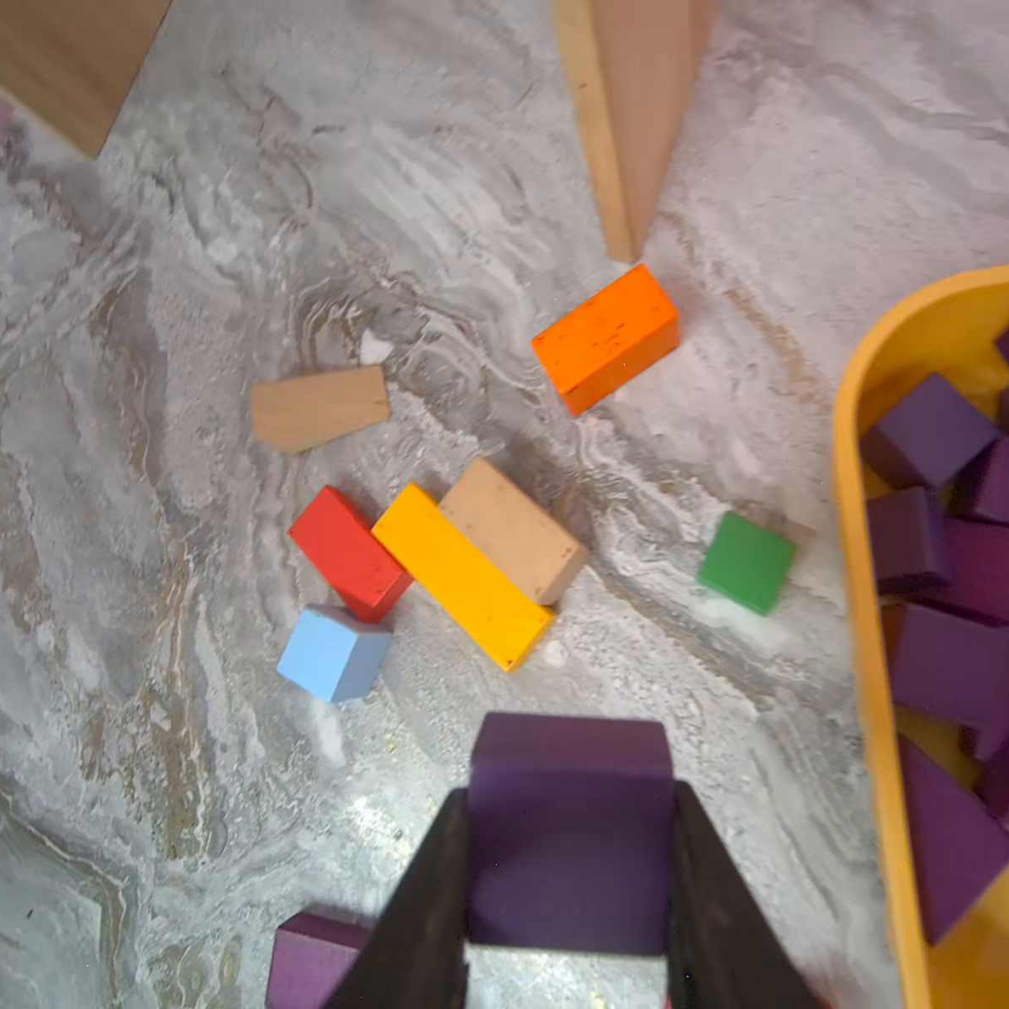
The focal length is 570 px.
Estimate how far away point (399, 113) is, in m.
0.33
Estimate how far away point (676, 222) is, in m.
0.28
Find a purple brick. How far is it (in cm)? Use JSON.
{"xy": [932, 432], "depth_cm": 20.1}
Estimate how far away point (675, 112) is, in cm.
27.1
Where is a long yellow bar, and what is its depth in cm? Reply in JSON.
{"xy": [501, 618], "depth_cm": 24.3}
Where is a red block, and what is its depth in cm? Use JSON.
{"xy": [333, 537], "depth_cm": 26.9}
